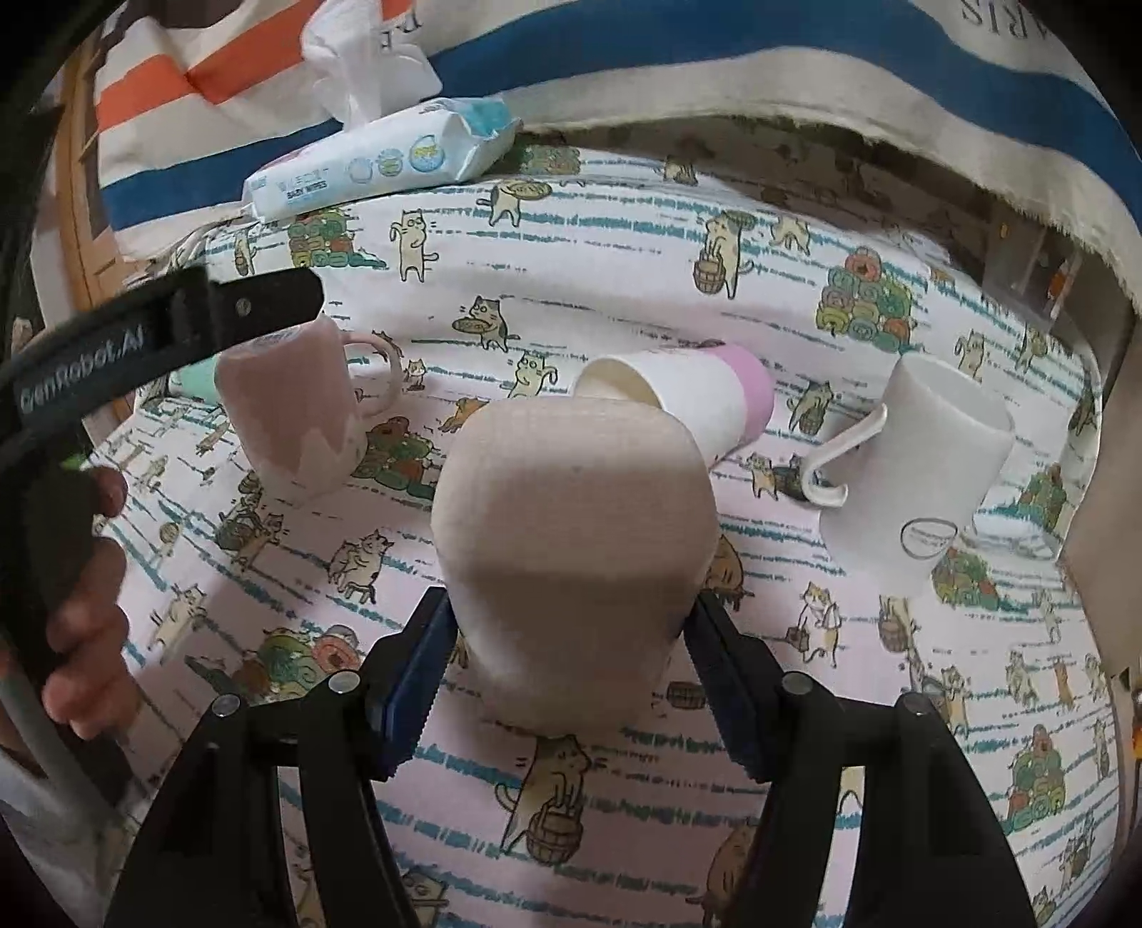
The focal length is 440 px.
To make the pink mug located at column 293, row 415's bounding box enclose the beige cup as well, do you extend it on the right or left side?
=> right
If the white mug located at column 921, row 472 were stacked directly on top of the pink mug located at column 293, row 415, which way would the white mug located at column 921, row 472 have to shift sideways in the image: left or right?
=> left
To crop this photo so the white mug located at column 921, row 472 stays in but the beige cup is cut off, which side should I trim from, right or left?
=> left
